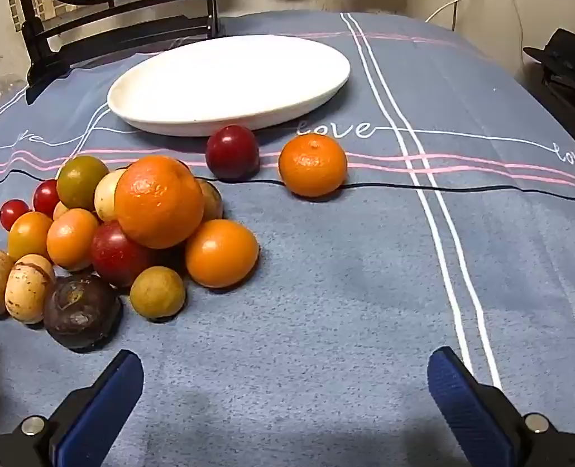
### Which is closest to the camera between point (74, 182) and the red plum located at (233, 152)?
Point (74, 182)

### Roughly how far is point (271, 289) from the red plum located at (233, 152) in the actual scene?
10.3 cm

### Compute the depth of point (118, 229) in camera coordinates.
16.6 cm

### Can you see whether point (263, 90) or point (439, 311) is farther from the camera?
Point (263, 90)

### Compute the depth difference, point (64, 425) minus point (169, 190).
-8.9 cm

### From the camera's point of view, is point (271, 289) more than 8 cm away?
Yes

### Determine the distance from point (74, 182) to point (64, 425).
17.7 cm

